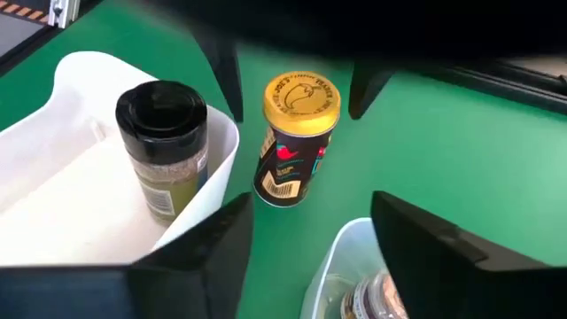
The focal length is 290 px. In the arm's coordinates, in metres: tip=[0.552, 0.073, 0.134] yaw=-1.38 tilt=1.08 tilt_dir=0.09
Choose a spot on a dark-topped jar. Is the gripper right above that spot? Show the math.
Dark-topped jar: at (163, 133)
Where the gripper would land: (263, 296)
Error right in the image ~ -0.066 m
Error up in the image ~ 0.043 m
Image right, in the arm's axes = (cos(yaw), sin(yaw)) = (cos(-1.38), sin(-1.38)) = (0.190, -0.982)
Image up, in the arm's axes = (-sin(yaw), cos(yaw)) = (0.982, 0.190)
Move = error right * image right + error up * image up = -0.066 * (0.190, -0.982) + 0.043 * (0.982, 0.190) = (0.030, 0.073) m
Goal = tip + move = (0.552, 0.073) + (0.030, 0.073) = (0.582, 0.146) m
Length of the move = sqrt(0.030**2 + 0.073**2) = 0.079 m
Lined up (within 0.02 m)? 0.079 >= 0.02, so no
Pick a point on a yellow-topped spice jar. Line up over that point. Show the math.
Yellow-topped spice jar: at (297, 141)
Where the gripper would land: (263, 296)
Error right in the image ~ 0.006 m
Error up in the image ~ 0.067 m
Image right, in the arm's axes = (cos(yaw), sin(yaw)) = (cos(-1.38), sin(-1.38)) = (0.190, -0.982)
Image up, in the arm's axes = (-sin(yaw), cos(yaw)) = (0.982, 0.190)
Move = error right * image right + error up * image up = 0.006 * (0.190, -0.982) + 0.067 * (0.982, 0.190) = (0.067, 0.007) m
Goal = tip + move = (0.552, 0.073) + (0.067, 0.007) = (0.619, 0.080) m
Length of the move = sqrt(0.067**2 + 0.007**2) = 0.067 m
Already lined up (within 0.02 m)? 0.067 >= 0.02, so no
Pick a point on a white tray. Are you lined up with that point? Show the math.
White tray: at (72, 177)
Where the gripper would land: (263, 296)
Error right in the image ~ -0.158 m
Error up in the image ~ 0.078 m
Image right, in the arm's axes = (cos(yaw), sin(yaw)) = (cos(-1.38), sin(-1.38)) = (0.190, -0.982)
Image up, in the arm's axes = (-sin(yaw), cos(yaw)) = (0.982, 0.190)
Move = error right * image right + error up * image up = -0.158 * (0.190, -0.982) + 0.078 * (0.982, 0.190) = (0.047, 0.170) m
Goal = tip + move = (0.552, 0.073) + (0.047, 0.170) = (0.599, 0.243) m
Length of the move = sqrt(0.047**2 + 0.170**2) = 0.176 m
Lined up (within 0.02 m)? 0.176 >= 0.02, so no
